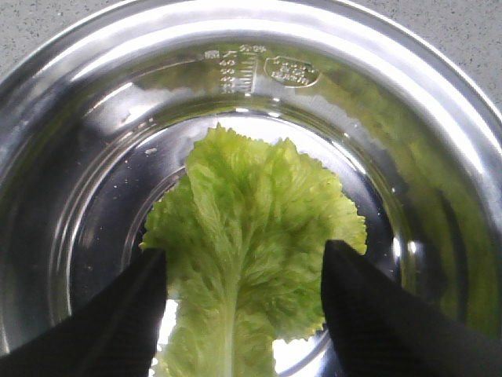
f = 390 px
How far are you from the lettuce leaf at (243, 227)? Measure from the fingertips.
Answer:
It's 8.7cm.
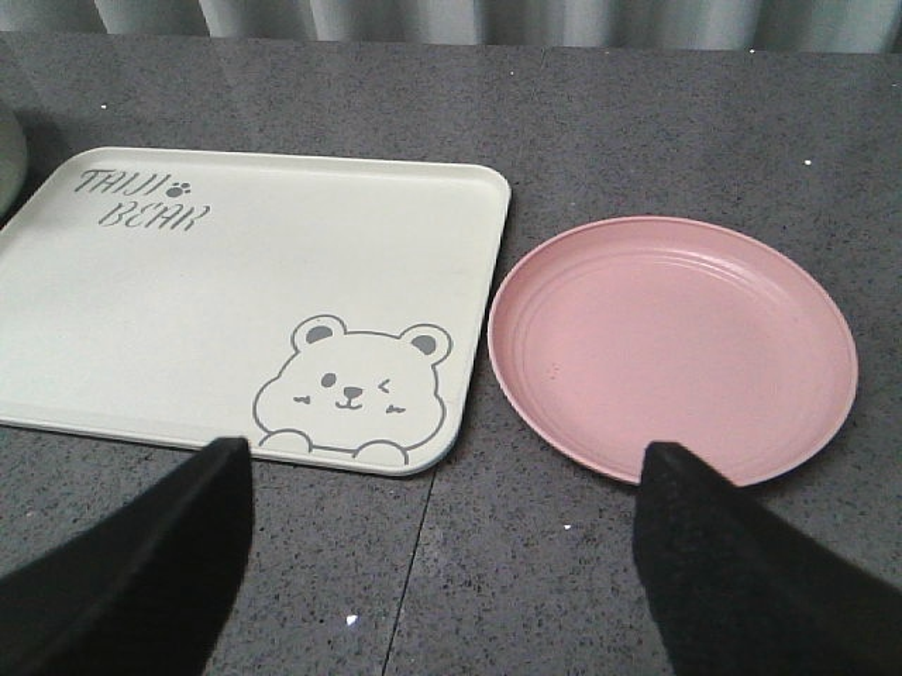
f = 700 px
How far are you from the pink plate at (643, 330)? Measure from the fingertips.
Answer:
It's 32.7cm.
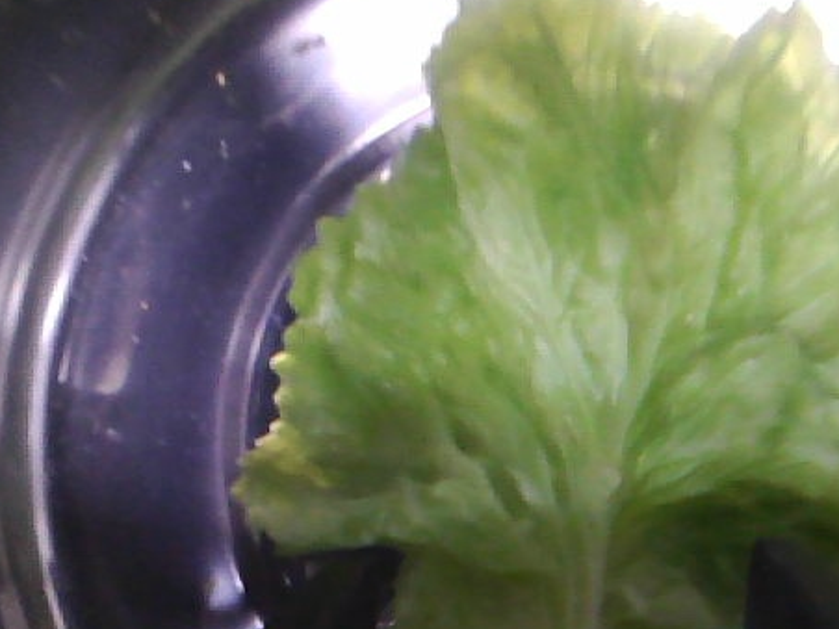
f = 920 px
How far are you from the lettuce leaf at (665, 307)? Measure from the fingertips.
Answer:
It's 4.2cm.
